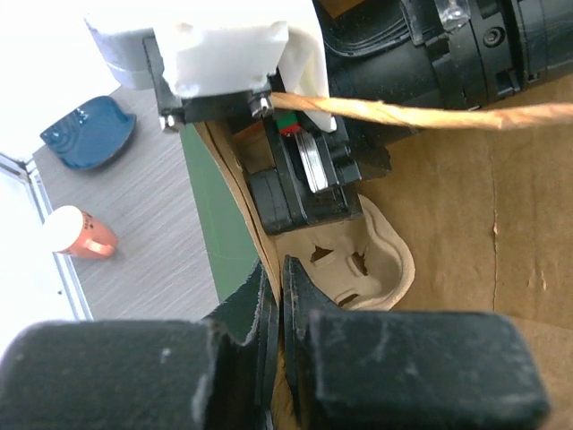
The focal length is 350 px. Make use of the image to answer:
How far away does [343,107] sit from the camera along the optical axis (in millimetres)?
103

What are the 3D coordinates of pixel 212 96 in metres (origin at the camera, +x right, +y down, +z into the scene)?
(-0.018, -0.029, 0.086)

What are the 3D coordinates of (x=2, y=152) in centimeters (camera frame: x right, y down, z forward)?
(-57.9, -13.0, 70.6)

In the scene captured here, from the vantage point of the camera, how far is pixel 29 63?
2.049ft

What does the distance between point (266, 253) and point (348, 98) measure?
2.56 inches

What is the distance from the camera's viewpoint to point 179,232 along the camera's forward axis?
0.55m

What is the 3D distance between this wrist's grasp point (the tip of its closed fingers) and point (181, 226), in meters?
0.43

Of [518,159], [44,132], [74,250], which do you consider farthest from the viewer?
[44,132]

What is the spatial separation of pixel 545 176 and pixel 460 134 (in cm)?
4.4

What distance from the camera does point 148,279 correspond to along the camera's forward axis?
0.53 m

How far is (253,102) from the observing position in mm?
94

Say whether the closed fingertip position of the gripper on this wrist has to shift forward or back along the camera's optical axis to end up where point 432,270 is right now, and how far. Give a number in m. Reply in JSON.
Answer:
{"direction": "forward", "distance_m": 0.050}

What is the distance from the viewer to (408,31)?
0.12m

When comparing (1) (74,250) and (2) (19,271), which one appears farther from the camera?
(2) (19,271)

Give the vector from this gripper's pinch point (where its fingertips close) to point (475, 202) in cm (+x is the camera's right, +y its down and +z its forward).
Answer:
(10.5, -2.6, 3.9)

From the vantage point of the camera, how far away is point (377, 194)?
20.7 centimetres

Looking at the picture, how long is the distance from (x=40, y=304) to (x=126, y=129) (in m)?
0.32

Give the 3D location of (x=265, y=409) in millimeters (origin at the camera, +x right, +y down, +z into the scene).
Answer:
(-4, 38, 68)

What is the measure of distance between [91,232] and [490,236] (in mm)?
502

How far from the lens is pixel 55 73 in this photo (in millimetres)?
659

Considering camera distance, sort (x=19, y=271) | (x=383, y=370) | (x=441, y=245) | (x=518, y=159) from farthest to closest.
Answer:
(x=19, y=271) > (x=441, y=245) > (x=518, y=159) > (x=383, y=370)

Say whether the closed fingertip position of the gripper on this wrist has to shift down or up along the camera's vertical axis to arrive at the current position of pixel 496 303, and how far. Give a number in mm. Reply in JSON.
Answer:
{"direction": "down", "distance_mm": 28}

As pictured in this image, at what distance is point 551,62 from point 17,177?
0.88 m

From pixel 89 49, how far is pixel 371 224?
2.309 ft

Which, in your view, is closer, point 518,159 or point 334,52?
point 334,52

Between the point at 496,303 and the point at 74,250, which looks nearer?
the point at 496,303

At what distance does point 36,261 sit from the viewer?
23.86 inches
